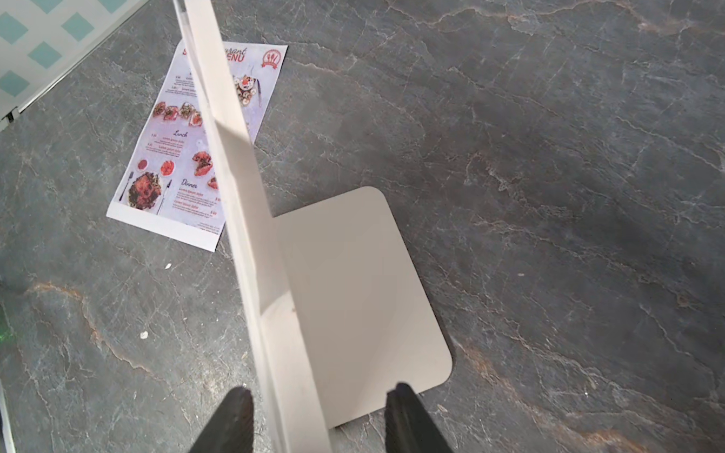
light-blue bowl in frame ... 0
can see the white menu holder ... 1
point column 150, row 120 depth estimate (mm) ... 371
